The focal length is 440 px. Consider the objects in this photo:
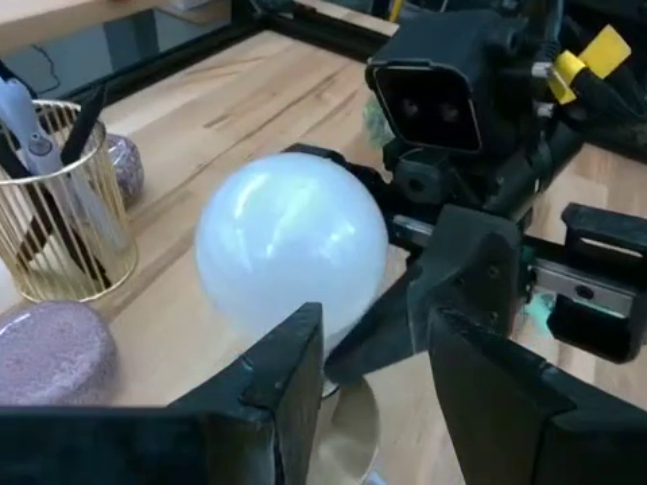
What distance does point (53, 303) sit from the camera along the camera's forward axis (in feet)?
0.733

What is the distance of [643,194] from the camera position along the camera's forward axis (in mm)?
443

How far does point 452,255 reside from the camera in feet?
0.516

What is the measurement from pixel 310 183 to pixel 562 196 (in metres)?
0.365

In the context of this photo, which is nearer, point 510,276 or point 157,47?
point 510,276

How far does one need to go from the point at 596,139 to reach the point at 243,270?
506 millimetres

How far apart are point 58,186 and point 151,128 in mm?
211

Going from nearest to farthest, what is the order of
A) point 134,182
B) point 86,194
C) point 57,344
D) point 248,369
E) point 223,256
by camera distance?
point 248,369, point 223,256, point 57,344, point 86,194, point 134,182

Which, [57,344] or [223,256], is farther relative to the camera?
[57,344]

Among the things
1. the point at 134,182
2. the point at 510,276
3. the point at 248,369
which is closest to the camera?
the point at 248,369

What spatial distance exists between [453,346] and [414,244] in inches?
4.89

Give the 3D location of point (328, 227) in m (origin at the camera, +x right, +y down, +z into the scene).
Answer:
(0.001, -0.005, 0.140)

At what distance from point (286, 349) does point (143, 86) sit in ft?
1.497

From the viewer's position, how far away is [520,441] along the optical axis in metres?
0.061

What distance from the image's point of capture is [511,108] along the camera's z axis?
0.170 meters

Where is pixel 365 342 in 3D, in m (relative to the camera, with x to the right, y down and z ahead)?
(0.015, 0.035, 0.153)

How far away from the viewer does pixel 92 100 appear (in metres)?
0.230

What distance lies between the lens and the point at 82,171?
22.3cm

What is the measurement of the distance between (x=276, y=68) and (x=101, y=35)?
0.558 meters

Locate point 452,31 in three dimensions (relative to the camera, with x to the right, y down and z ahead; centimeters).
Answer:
(4.8, -7.8, 16.2)

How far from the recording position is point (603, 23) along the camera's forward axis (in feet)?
0.604

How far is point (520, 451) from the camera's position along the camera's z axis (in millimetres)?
61

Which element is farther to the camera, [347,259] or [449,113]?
[449,113]
